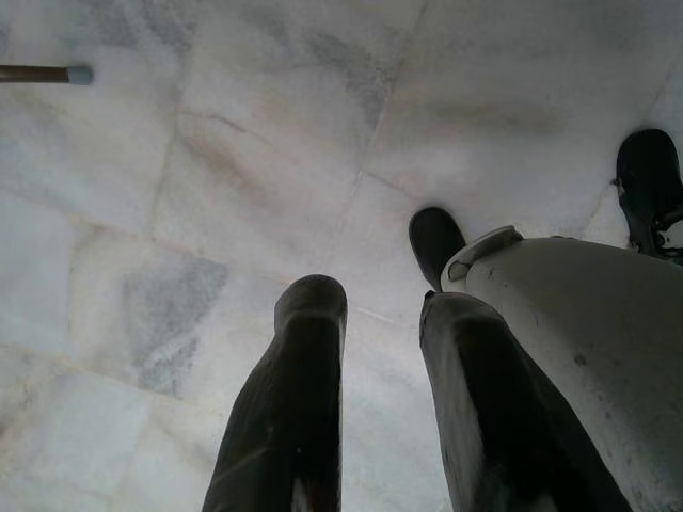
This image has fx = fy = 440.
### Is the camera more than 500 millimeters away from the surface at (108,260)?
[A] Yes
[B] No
A

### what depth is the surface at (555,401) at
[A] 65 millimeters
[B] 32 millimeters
A

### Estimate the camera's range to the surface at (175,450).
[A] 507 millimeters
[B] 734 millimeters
B

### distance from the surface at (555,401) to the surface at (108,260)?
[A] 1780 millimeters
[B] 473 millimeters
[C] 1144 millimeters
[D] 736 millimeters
D

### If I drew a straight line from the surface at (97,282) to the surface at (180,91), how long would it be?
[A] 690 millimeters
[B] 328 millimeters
B

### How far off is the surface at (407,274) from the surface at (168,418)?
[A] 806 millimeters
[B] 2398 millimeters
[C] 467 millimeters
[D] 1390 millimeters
C

